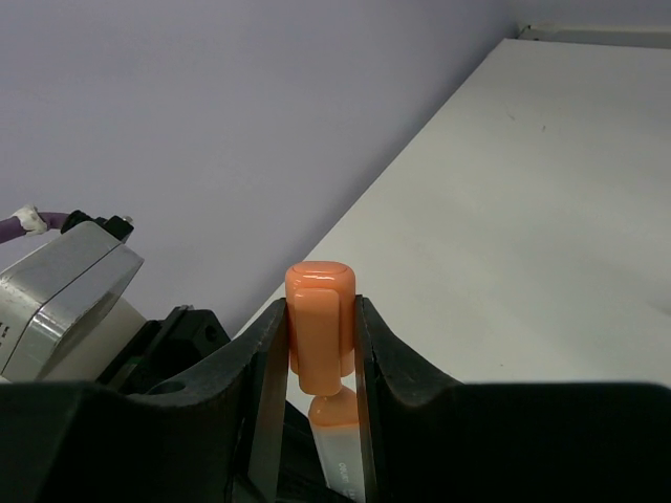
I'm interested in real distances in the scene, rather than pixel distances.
1. How distant is the spot at pixel (x=633, y=277) from the spot at pixel (x=47, y=50)?
59.6cm
2. I'd like the distance from the camera to the spot at pixel (x=633, y=277).
35.2cm
3. What is the distance between the camera and the spot at pixel (x=339, y=75)?
56.2cm
